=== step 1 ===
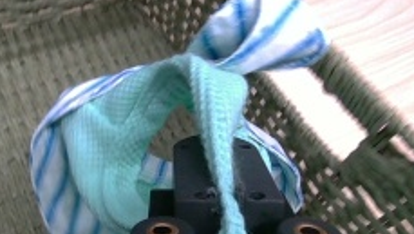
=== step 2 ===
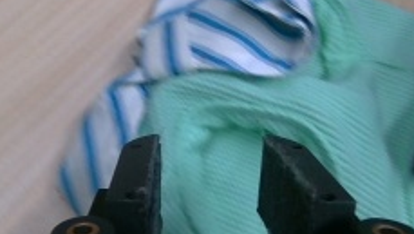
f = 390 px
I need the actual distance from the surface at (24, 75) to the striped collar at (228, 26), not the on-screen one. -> around 9 cm
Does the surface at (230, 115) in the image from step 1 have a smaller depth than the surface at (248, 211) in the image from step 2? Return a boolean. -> true
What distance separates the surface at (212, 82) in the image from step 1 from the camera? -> around 10 cm
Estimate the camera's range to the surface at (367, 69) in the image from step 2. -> around 20 cm
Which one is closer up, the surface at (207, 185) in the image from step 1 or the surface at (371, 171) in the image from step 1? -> the surface at (207, 185) in the image from step 1
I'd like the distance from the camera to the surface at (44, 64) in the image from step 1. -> around 29 cm
